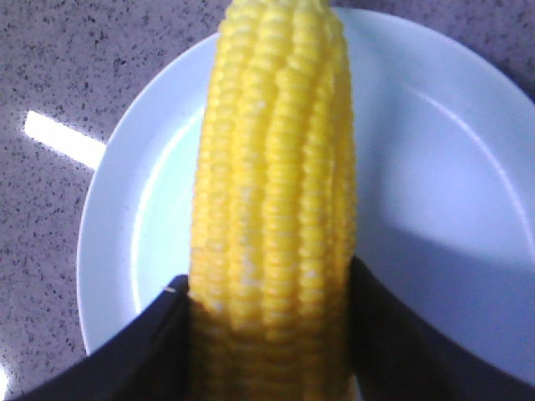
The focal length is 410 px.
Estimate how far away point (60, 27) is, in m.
0.228
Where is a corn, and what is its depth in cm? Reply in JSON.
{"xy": [273, 225], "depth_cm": 9.6}
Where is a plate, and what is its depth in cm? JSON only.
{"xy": [445, 127], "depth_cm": 13.4}
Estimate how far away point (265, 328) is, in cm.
9.3
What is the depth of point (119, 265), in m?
0.184
